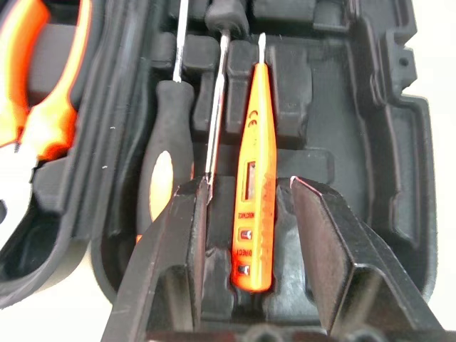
- Set the gripper width for the thin orange screwdriver: how wide is it, in m?
- 0.017 m
- Distance of the thin orange screwdriver from the lens, in m?
- 0.121 m
